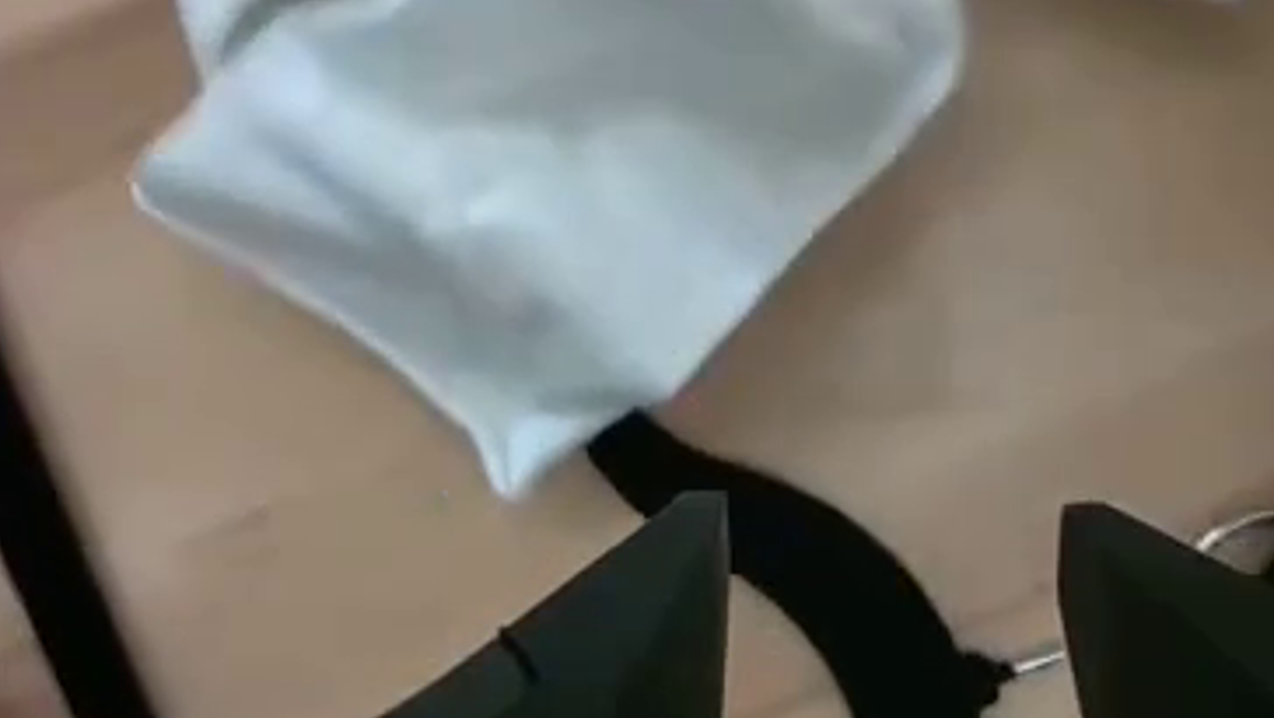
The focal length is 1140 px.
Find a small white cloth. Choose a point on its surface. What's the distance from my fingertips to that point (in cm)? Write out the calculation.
Where the fingertips would meet: pixel (899, 544), depth ≈ 11.0 cm
Small white cloth: pixel (540, 57), depth ≈ 17.8 cm
Forward = object depth - fingertip depth = 17.8 - 11.0 = 6.8 cm
Right of the fingertips ≈ -5.0 cm
Down from the fingertips ≈ -6.4 cm
Distance = sqrt(forward^2 + right^2 + down^2) = sqrt(6.8^2 + (-5.0)^2 + (-6.4)^2) = 10.6 cm
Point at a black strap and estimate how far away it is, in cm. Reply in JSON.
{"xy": [855, 618], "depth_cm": 22.4}
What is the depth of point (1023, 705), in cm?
23.5
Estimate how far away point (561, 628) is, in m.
0.077
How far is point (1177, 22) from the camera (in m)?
0.213
